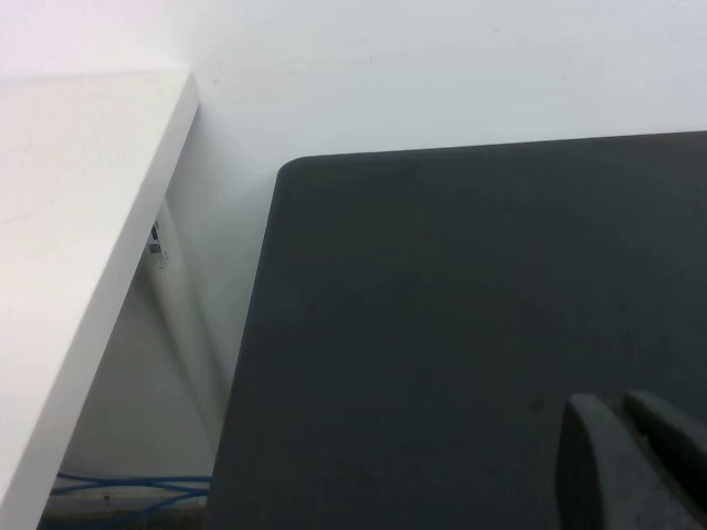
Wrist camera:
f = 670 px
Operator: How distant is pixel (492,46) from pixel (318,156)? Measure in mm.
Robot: 203 millimetres
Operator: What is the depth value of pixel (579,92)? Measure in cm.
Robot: 64.9 centimetres
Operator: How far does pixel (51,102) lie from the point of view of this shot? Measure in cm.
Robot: 62.4 centimetres
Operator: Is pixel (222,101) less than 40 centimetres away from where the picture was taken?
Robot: No
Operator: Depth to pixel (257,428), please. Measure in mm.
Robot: 443 millimetres
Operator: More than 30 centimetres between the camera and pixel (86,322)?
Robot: Yes
